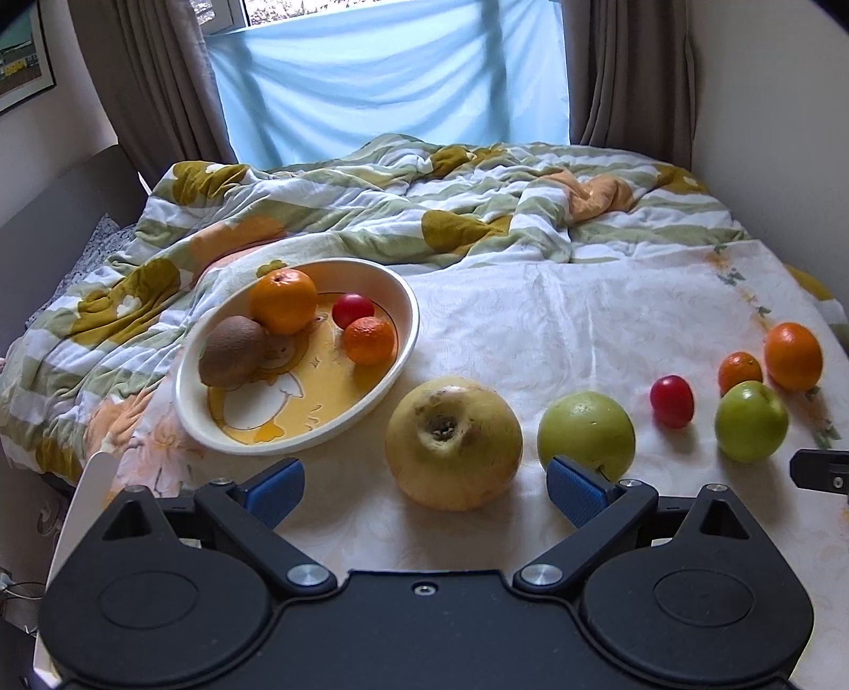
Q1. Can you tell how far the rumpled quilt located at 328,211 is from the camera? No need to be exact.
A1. 83 cm

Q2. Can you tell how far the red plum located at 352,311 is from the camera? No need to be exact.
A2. 29 cm

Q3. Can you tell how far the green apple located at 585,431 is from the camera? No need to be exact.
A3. 18 cm

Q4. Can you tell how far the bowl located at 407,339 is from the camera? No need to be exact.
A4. 26 cm

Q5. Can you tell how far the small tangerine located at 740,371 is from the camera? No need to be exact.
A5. 20 cm

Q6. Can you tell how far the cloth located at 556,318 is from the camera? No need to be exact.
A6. 29 cm

